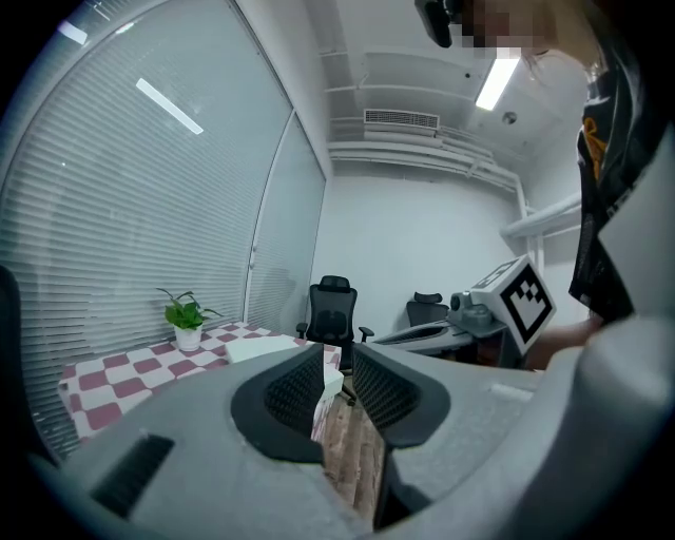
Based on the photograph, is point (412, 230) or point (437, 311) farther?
point (412, 230)

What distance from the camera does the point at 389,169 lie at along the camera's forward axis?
7.460 feet

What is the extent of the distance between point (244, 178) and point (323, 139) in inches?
60.35

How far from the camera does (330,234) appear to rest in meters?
2.172

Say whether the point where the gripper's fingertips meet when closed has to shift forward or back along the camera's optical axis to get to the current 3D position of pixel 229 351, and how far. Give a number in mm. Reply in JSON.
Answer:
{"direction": "forward", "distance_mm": 302}

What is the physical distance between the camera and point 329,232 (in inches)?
85.78

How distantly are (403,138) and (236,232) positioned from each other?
2.219 metres

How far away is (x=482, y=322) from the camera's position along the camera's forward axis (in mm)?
117

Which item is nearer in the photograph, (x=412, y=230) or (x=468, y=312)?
(x=468, y=312)

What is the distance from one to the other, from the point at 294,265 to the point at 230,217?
2.825 feet

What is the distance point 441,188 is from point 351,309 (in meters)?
2.321

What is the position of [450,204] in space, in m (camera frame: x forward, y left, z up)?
(2.067, -1.743, 0.979)

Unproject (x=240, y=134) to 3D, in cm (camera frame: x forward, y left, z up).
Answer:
(62.4, 52.1, 71.4)

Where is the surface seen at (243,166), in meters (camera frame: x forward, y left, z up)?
(0.711, 0.522, 0.557)

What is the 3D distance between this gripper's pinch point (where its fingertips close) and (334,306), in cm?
163.3

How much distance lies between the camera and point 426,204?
6.931 feet

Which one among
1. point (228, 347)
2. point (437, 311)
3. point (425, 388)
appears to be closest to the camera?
point (425, 388)

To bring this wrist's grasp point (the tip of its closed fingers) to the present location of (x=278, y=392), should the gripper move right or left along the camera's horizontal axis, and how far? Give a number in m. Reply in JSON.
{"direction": "left", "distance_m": 0.037}

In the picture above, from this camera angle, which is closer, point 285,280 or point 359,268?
point 285,280

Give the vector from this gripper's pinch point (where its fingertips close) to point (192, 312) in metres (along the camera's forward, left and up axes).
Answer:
(0.341, 0.542, -0.114)

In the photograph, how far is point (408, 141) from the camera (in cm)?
167.4

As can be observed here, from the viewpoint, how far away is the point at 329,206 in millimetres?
2244

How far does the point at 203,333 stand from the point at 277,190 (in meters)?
1.029

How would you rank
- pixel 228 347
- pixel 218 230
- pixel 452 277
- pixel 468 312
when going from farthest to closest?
pixel 452 277
pixel 218 230
pixel 228 347
pixel 468 312

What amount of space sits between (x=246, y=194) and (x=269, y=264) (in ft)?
1.672

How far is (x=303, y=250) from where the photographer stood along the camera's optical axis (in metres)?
1.688

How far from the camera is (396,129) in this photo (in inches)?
62.68
